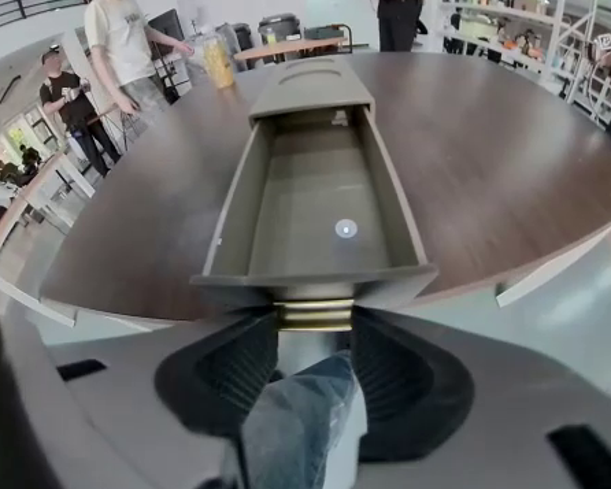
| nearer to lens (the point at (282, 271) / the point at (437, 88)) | the point at (282, 271) |
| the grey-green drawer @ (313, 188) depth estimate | 15.2 cm |
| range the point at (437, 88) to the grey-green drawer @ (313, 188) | 41.1 cm |
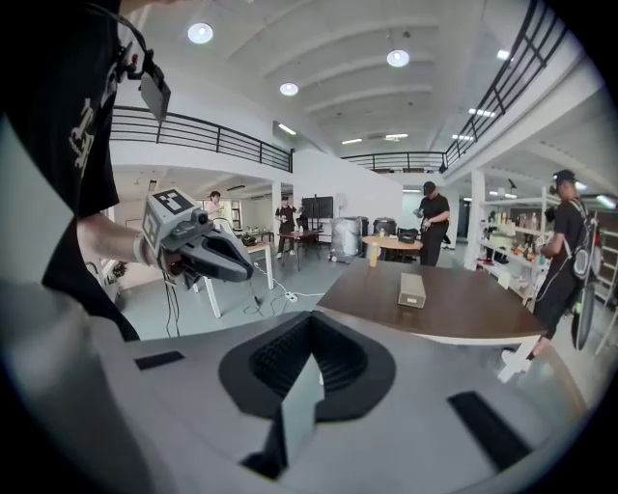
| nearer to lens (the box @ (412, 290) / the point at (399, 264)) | the box @ (412, 290) |
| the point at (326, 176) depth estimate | 482.6 cm |
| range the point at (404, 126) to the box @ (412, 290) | 858.8 cm |
